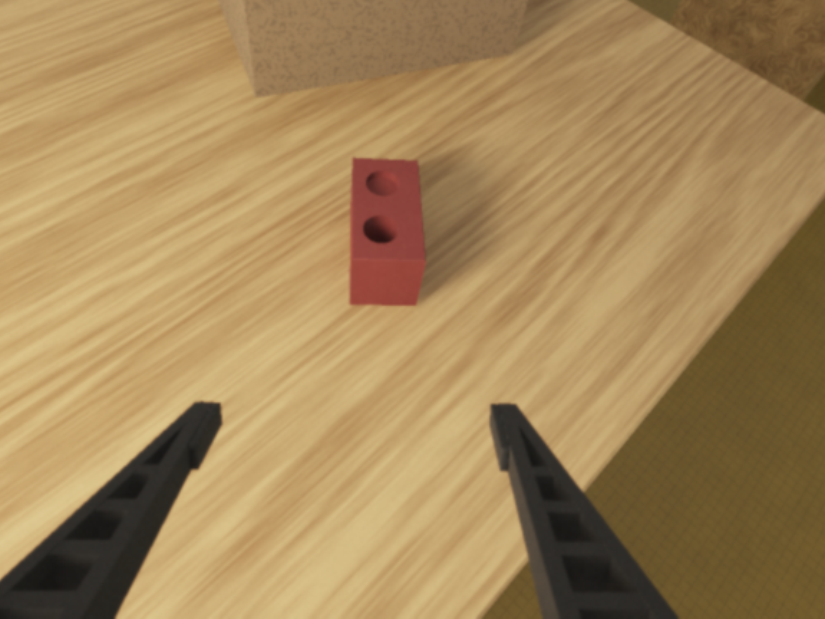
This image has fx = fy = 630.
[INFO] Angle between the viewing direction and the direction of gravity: 32 degrees
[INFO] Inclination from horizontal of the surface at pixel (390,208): 1 degree
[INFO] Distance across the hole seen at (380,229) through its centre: 0.7 inches
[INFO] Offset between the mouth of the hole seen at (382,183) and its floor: 0.2 inches
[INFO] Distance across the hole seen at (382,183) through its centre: 0.7 inches
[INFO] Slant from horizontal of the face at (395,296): 90 degrees
